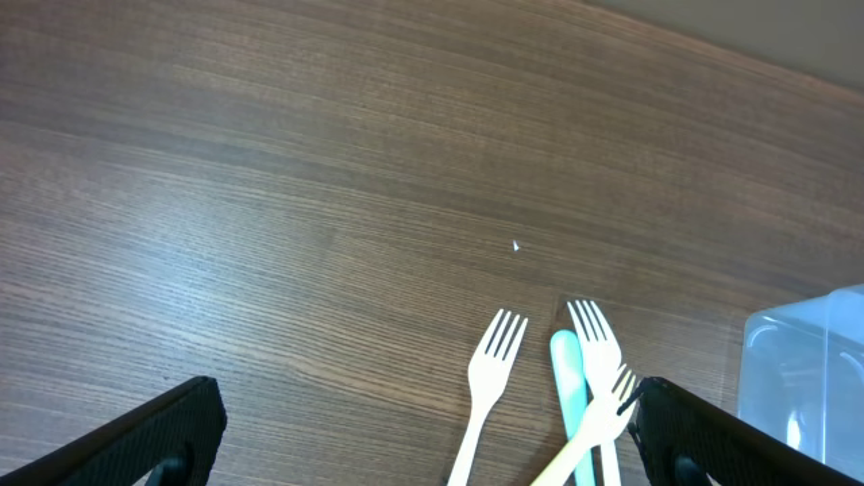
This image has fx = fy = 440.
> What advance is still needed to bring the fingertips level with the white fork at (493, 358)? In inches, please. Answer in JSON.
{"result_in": 6.1}
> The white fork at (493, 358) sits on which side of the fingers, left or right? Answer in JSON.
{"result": "right"}
